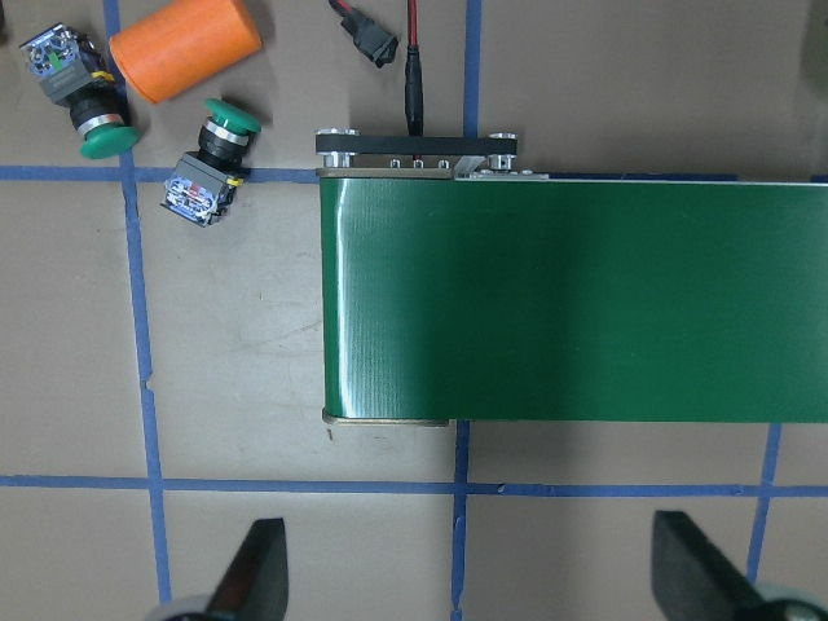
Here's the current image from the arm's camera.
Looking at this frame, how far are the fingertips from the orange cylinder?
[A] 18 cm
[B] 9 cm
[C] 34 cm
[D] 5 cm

C

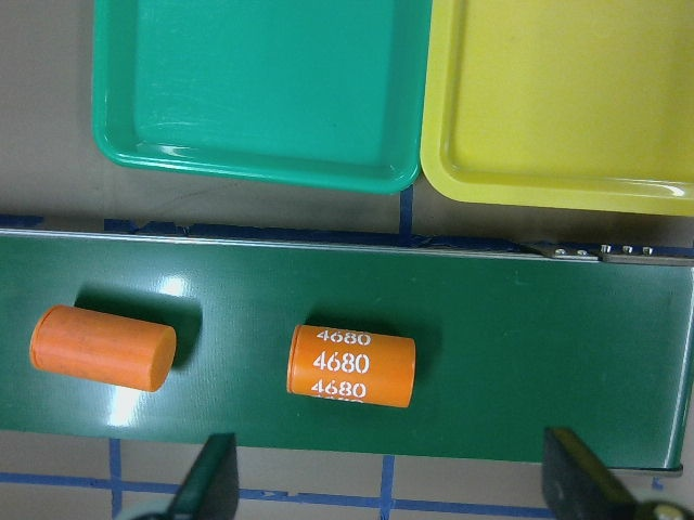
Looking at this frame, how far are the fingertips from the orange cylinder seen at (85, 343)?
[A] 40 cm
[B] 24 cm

B

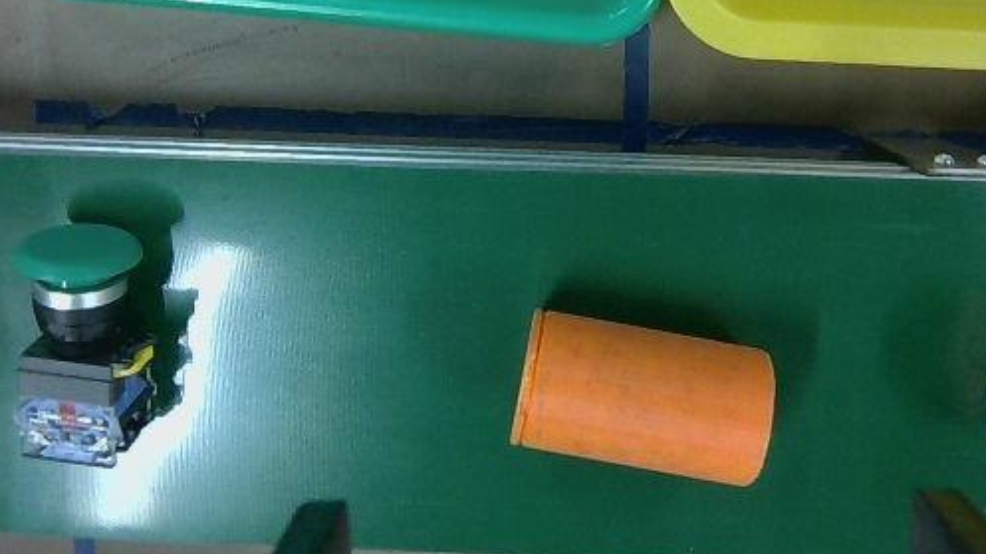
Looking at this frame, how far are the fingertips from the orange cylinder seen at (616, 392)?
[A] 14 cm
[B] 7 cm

A

